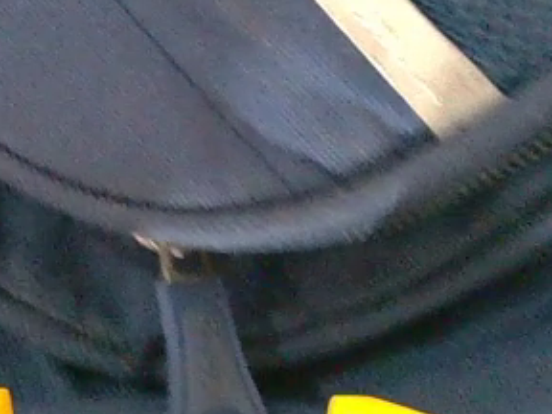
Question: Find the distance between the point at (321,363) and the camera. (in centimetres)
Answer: 12.3

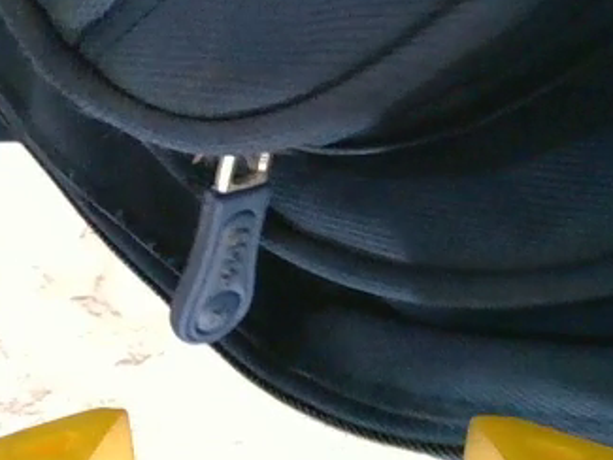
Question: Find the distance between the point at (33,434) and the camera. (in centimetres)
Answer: 8.4

